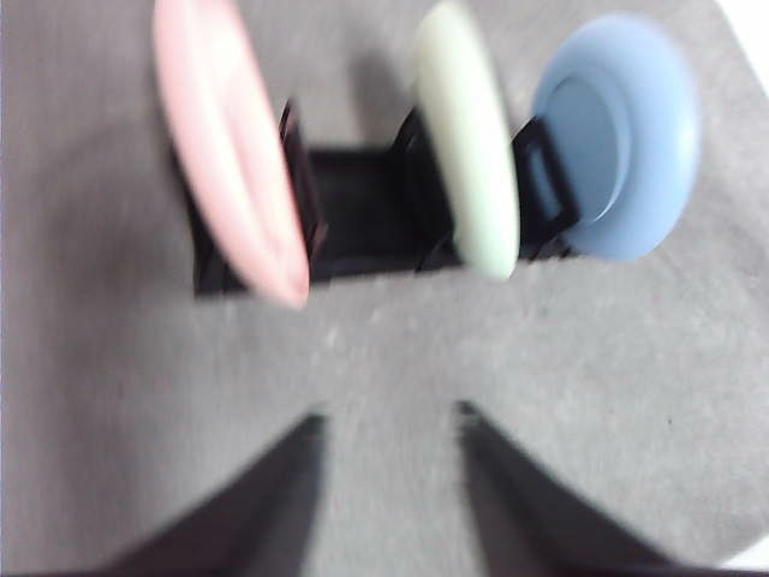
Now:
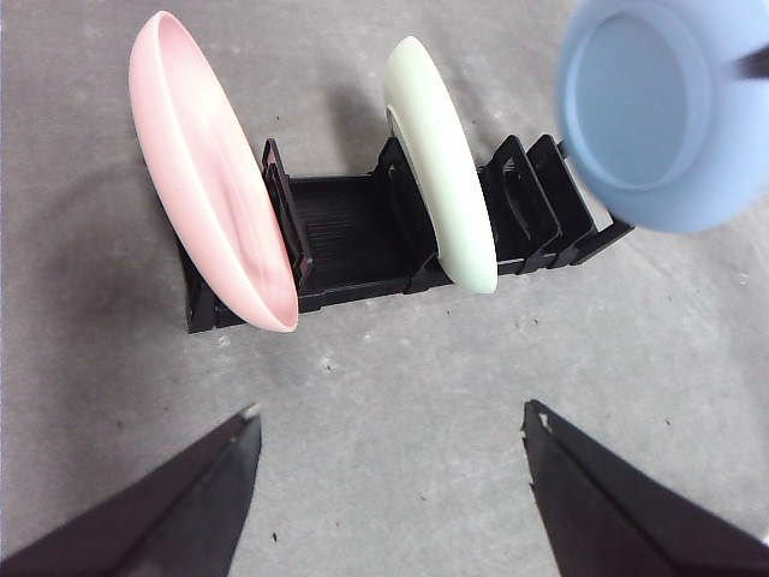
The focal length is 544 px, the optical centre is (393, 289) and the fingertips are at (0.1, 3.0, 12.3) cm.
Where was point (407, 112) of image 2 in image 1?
[439, 81]
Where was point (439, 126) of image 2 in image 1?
[471, 97]
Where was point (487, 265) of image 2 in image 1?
[507, 247]
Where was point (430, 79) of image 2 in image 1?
[463, 51]
